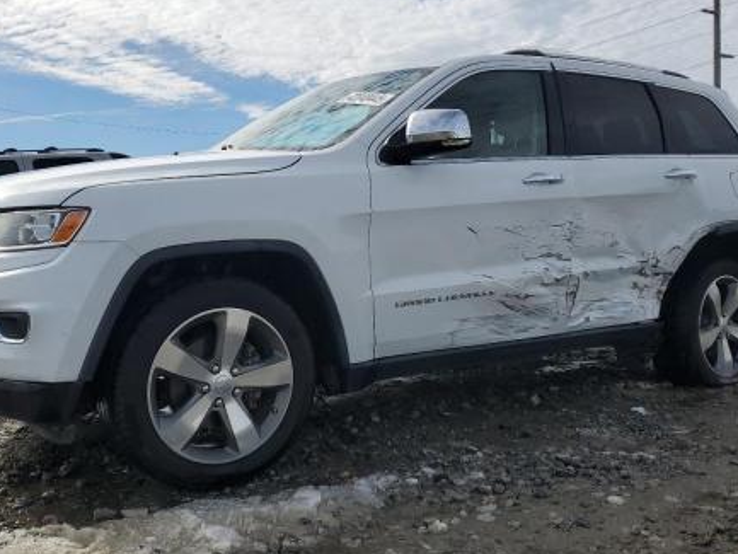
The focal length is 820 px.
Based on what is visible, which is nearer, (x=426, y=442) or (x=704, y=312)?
(x=426, y=442)

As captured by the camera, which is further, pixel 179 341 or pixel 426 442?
pixel 426 442

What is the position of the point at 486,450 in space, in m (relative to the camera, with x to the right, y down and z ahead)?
(0.55, 0.82, 3.89)

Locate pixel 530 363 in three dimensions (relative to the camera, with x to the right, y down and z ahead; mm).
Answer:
(1117, 601, 5720)

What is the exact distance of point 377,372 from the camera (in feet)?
11.9

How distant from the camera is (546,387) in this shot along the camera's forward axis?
508 cm

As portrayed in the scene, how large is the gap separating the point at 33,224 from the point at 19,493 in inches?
44.3

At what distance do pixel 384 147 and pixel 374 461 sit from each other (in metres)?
1.42

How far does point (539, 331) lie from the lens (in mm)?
4189

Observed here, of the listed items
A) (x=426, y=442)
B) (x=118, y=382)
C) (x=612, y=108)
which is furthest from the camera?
(x=612, y=108)

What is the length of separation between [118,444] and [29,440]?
3.58 ft

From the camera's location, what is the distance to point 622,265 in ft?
14.9

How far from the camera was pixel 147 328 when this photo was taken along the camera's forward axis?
309 cm

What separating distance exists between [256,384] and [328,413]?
1.19m

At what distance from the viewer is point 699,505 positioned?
129 inches

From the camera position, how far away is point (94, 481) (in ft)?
11.2

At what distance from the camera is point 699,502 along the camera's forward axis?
10.9 feet

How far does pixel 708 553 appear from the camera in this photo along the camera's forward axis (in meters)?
2.83

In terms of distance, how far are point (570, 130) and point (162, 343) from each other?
100 inches

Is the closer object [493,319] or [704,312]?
[493,319]

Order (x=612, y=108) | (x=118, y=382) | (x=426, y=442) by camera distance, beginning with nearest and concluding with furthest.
(x=118, y=382) → (x=426, y=442) → (x=612, y=108)

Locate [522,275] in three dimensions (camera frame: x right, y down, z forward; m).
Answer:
(0.75, -0.01, 4.08)

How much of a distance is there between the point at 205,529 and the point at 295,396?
2.25 ft
